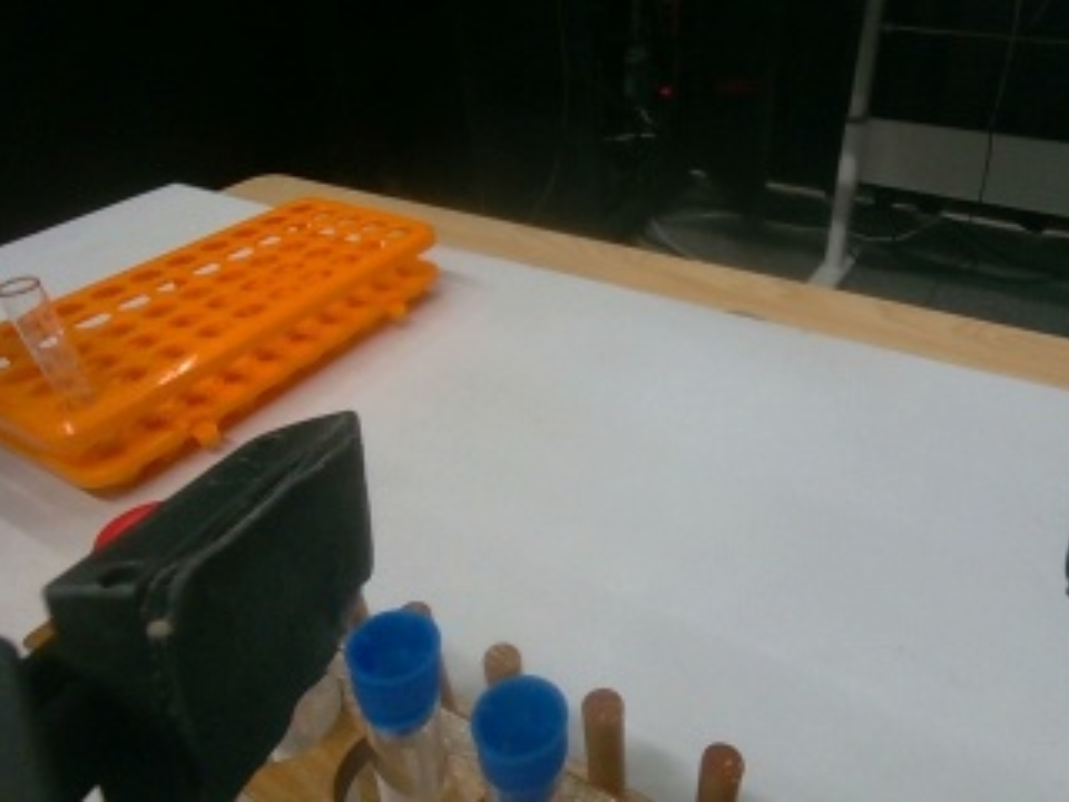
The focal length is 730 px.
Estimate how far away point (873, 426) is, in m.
0.376
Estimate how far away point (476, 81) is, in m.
1.575
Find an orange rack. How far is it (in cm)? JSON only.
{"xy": [198, 329], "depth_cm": 36.8}
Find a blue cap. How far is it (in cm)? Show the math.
Location: (519, 713)
Edge pixels: (476, 735), (566, 735)
Apparent span = 566 - 476 = 90 px
Physical span ≈ 1.6 cm
Distance from the camera = focal length × physical span / apparent span = 730 × 1.6 / 90 = 13.0 cm
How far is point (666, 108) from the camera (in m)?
2.128
